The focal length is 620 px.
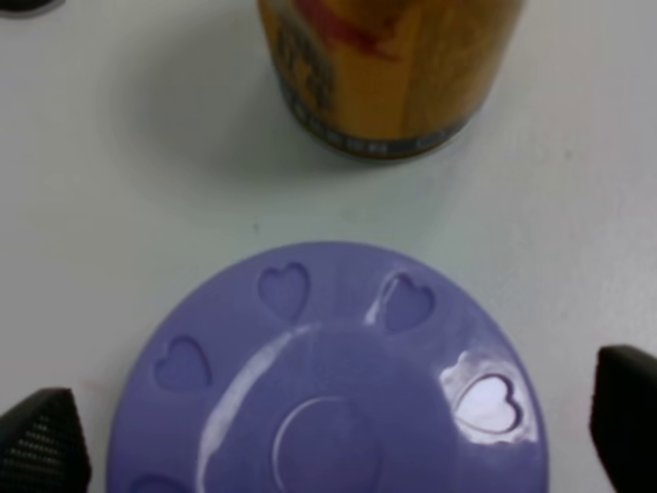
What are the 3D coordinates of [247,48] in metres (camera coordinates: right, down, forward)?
(-0.026, -0.062, 0.194)

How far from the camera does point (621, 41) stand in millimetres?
191

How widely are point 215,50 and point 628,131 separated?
125 mm

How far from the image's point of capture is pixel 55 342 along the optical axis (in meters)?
0.167

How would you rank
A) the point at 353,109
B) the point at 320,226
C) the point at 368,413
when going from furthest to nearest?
the point at 320,226 → the point at 353,109 → the point at 368,413

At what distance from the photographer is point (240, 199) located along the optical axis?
17.9cm

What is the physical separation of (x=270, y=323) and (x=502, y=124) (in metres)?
0.107

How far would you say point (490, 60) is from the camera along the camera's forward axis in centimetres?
14.9

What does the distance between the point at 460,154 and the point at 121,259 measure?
0.331 ft

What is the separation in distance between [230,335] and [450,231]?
0.275 ft

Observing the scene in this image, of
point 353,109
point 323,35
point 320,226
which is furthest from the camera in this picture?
point 320,226

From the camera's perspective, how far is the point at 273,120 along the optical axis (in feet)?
0.610

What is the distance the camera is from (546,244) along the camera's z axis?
0.173 meters

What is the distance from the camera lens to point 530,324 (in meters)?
0.166

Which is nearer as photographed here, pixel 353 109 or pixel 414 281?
pixel 414 281

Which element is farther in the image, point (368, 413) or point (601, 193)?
point (601, 193)

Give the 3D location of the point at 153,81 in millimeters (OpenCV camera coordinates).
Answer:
(-55, -51, 191)

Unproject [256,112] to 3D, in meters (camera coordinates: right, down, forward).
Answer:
(-0.023, -0.041, 0.187)

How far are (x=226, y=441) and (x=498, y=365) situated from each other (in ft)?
0.161

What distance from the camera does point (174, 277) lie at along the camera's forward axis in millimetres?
172

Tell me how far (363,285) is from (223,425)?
0.115ft

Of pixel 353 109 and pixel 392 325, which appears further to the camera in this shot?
pixel 353 109

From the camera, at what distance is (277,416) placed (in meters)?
0.107
